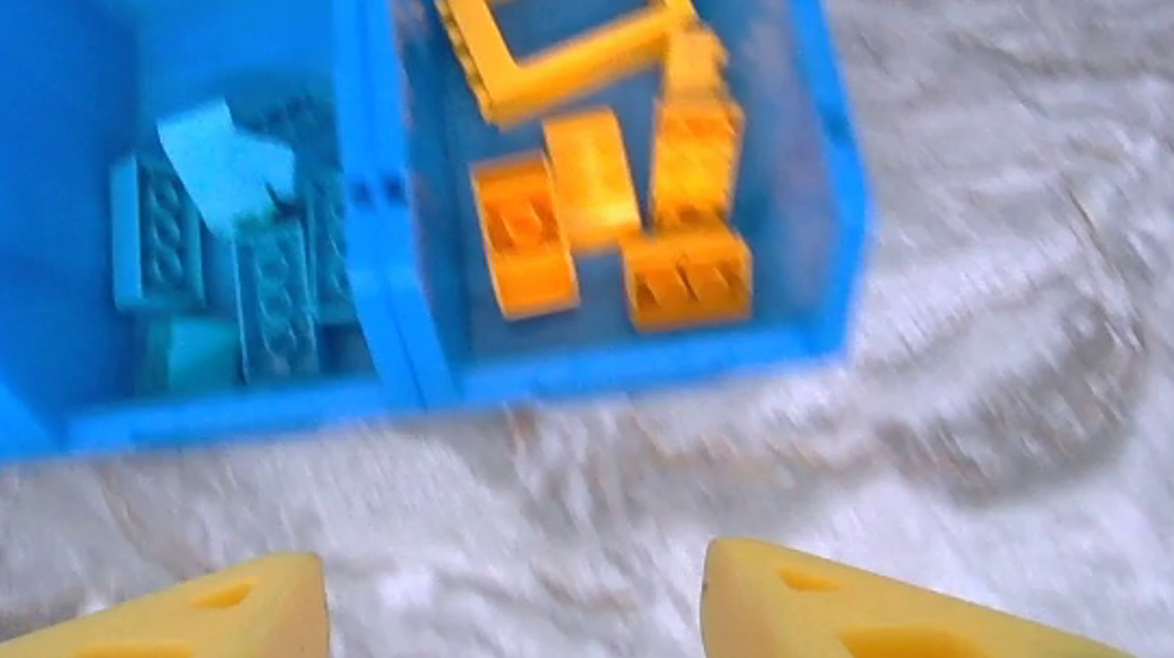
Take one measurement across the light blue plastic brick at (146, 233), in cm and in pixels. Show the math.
Actual span: about 3.6 cm
Endpoints: (114, 235), (200, 232)
Apparent span = sqrt((200 - 114)^2 + (235 - 232)^2) = 86 px
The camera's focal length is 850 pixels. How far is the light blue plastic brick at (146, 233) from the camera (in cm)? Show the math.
Depth = focal length * actual span / apparent span = 850 * 3.6 / 86 = 35.6 cm
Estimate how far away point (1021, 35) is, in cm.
38.3
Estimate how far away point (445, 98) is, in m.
0.387
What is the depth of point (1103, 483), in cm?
33.2
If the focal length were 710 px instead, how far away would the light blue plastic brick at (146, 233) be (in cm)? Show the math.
Depth = focal length * actual span / apparent span = 710 * 3.6 / 86 = 29.7 cm
